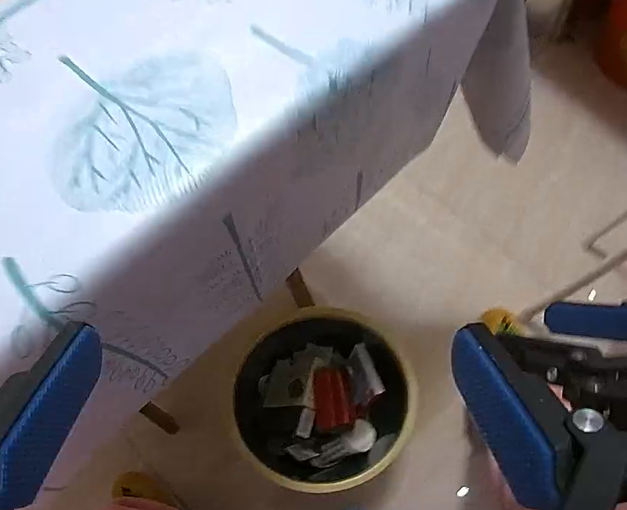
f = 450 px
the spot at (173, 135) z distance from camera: 202 mm
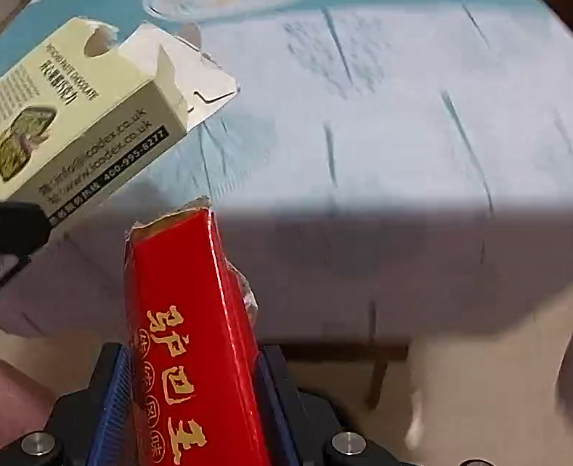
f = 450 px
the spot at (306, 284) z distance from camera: 316 mm
